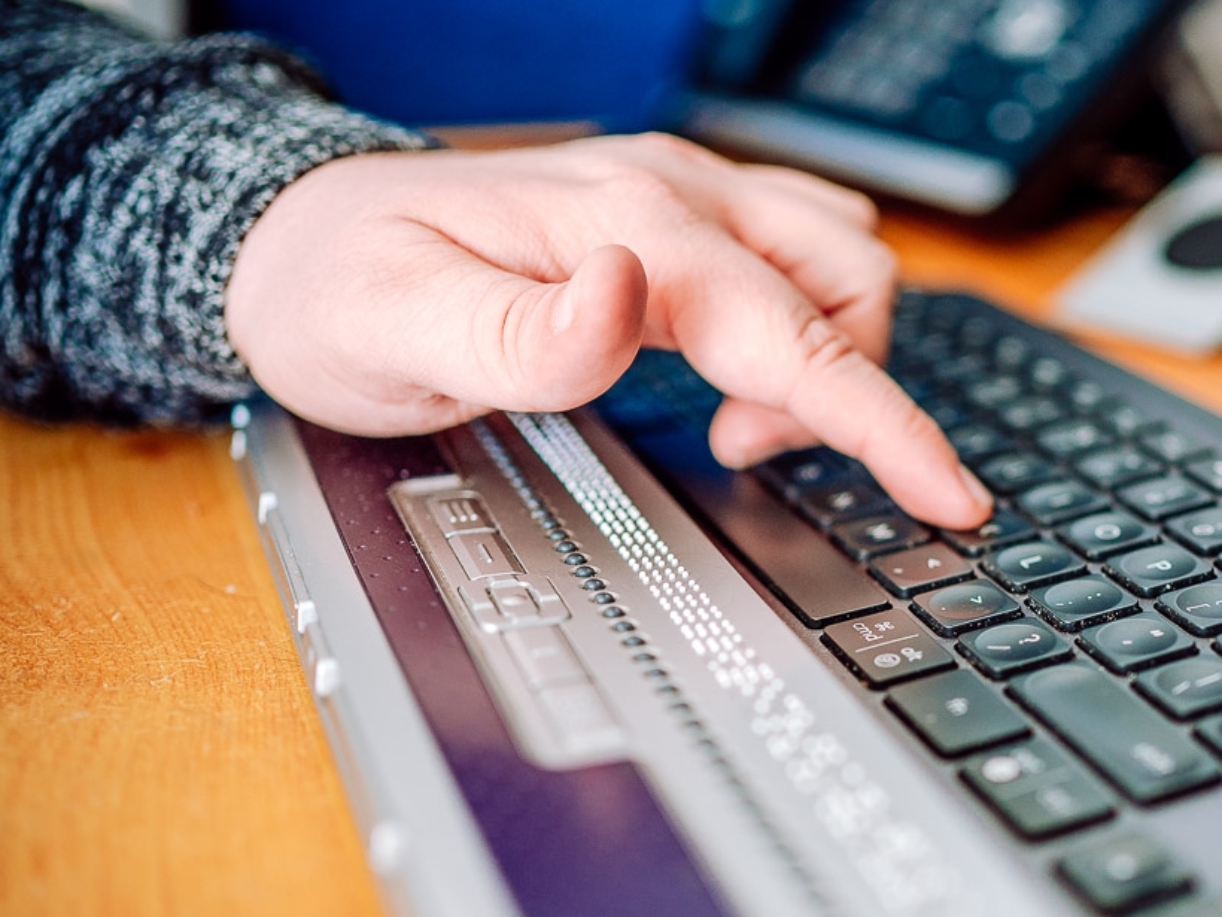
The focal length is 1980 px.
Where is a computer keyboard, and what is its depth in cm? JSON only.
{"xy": [1085, 655], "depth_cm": 46.1}
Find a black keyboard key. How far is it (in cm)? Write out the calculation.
Pixel: (765, 533)
Edges: (643, 437), (866, 613)
Size in the image = √((866 - 643)² + (613 - 437)²) = 284 px
Real size ≈ 7.4 cm
Distance from the camera = focal length · real size / size in the image = 1980 · 7.4 / 284 = 51.6 cm
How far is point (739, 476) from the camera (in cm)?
55.2
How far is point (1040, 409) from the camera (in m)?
0.590
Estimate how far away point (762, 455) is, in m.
0.558
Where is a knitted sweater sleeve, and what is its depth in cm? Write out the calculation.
Pixel: (128, 200)
Edges: (97, 415), (155, 43)
Size in the image = √((155 - 97)² + (415 - 43)²) = 376 px
Real size ≈ 11.1 cm
Distance from the camera = focal length · real size / size in the image = 1980 · 11.1 / 376 = 58.5 cm
